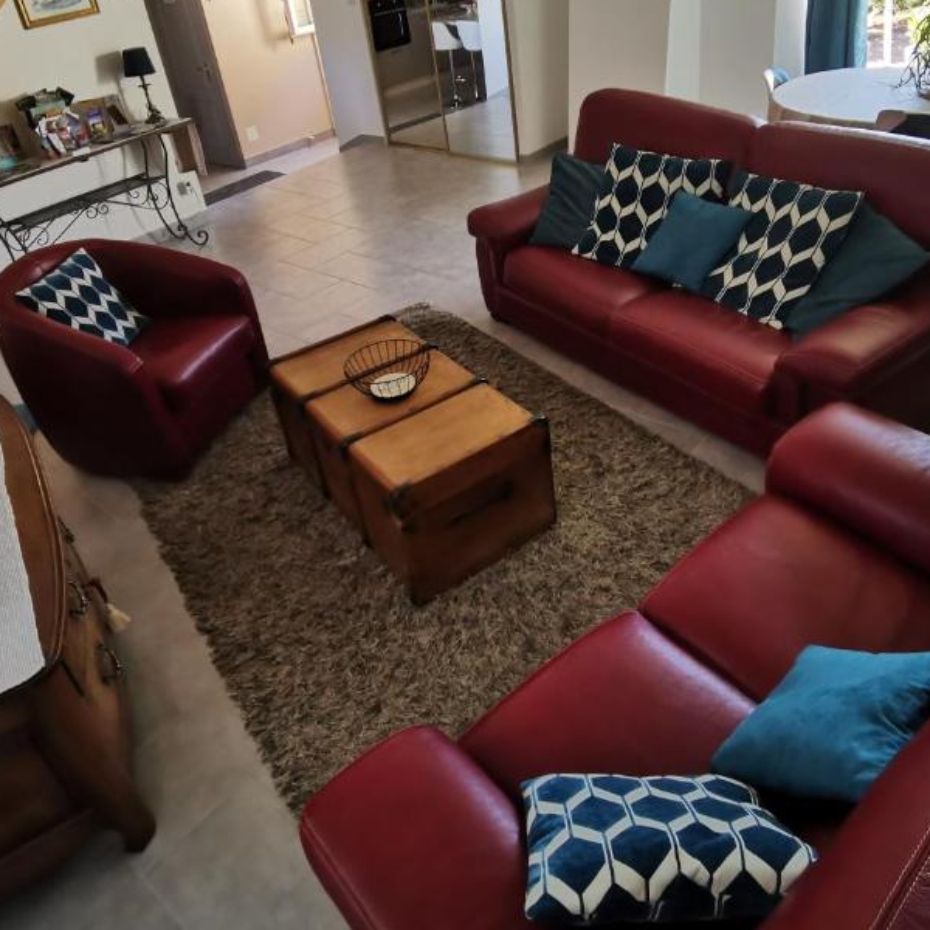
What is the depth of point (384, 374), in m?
2.61
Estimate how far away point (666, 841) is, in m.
0.97
